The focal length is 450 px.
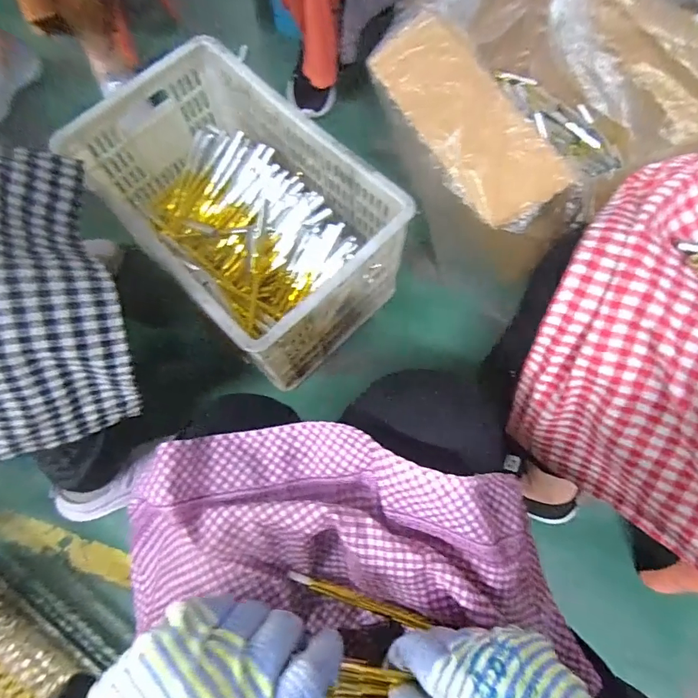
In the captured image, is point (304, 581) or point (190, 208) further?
point (190, 208)

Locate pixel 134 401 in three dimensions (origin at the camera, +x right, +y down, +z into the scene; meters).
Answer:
(-0.270, 0.066, 0.565)

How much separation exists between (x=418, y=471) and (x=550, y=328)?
25.6 centimetres

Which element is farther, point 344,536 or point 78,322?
point 78,322

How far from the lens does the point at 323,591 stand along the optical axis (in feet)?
1.19

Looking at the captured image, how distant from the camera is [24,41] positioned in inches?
38.24

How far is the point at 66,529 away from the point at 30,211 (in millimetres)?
505

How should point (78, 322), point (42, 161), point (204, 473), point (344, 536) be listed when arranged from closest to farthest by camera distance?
1. point (344, 536)
2. point (204, 473)
3. point (78, 322)
4. point (42, 161)

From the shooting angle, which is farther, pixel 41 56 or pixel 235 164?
pixel 41 56

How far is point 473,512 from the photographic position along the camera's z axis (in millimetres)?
313

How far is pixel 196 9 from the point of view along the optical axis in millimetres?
1021

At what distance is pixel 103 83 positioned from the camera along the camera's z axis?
94.0 centimetres

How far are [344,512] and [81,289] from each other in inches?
14.06

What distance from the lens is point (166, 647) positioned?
21.9 centimetres

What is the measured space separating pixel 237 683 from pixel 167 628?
44 mm

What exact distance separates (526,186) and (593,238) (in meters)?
0.17

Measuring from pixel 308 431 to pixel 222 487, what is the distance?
8.0cm

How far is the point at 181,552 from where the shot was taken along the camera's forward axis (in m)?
0.36

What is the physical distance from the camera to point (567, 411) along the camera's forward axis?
511mm

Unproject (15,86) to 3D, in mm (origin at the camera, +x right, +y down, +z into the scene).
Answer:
(-749, -590, 1011)

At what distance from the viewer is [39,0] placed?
685 millimetres

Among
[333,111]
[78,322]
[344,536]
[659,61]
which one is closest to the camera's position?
[344,536]

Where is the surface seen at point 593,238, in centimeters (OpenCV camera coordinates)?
(24.4, -11.1, 45.0)
